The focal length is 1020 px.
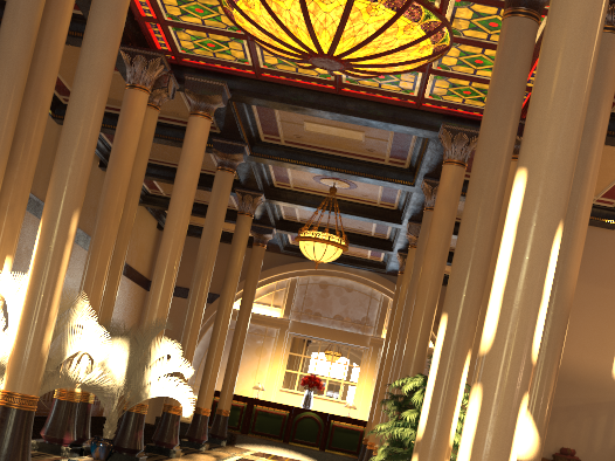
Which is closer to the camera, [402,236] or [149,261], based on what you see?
[402,236]

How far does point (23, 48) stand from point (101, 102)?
93cm

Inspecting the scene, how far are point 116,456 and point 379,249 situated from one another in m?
13.7

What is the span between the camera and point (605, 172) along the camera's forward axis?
17.3 m

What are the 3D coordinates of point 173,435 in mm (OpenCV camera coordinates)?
(-2367, 3732, 18205)

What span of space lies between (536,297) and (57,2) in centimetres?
697

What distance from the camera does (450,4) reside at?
12068 mm

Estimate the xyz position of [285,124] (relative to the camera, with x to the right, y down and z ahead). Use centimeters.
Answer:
(-39, -185, 1843)

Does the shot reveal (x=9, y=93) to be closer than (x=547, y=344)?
No

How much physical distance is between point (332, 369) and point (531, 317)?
2536 centimetres

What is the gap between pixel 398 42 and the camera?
40.9ft

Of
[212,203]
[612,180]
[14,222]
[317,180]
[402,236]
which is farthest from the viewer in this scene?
[402,236]

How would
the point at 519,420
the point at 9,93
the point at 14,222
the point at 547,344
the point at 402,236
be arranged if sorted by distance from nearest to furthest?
1. the point at 519,420
2. the point at 547,344
3. the point at 9,93
4. the point at 14,222
5. the point at 402,236

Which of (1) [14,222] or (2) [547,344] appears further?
(1) [14,222]

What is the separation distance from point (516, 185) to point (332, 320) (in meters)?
25.3

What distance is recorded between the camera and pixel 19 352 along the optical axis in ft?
31.1

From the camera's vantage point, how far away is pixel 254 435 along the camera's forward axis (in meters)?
27.9

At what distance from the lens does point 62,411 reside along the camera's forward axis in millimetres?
14109

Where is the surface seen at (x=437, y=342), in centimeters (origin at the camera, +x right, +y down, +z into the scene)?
(125, 105, 947)

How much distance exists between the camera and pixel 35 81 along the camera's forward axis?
427 inches

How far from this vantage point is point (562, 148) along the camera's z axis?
616cm

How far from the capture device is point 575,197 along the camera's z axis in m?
9.57

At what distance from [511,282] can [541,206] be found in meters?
0.48
